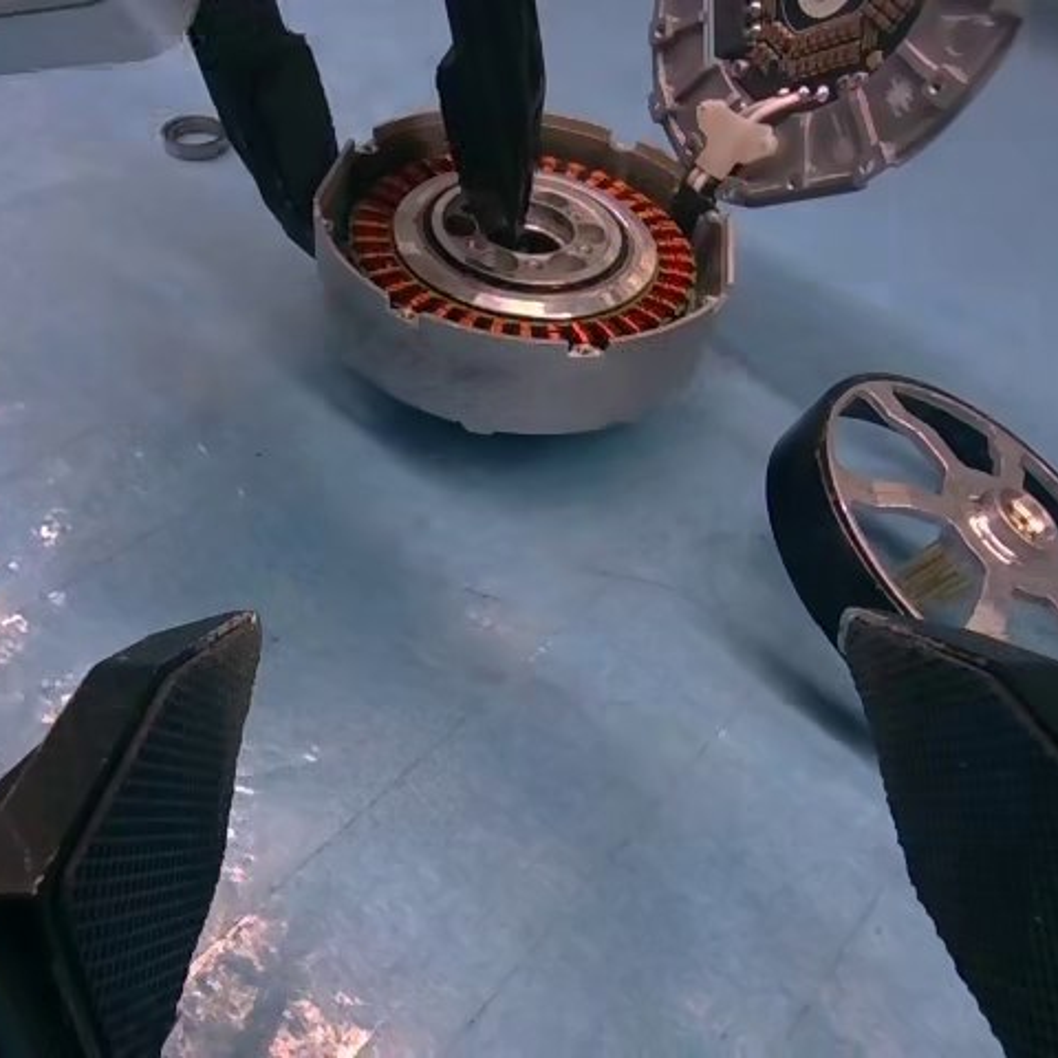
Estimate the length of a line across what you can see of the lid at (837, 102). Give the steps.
True span ~ 7.0 cm
Opposite edges: (651, 102), (966, 102)
Span in the image = 966 - 651 = 315 px
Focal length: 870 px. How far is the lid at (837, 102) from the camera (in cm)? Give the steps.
Depth = focal length * true span / span in the image = 870 * 7.0 / 315 = 19.3 cm
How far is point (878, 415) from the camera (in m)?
0.193
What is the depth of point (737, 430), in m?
0.224
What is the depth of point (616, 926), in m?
0.146
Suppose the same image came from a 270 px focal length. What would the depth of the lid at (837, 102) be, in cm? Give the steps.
Depth = focal length * true span / span in the image = 270 * 7.0 / 315 = 6.0 cm
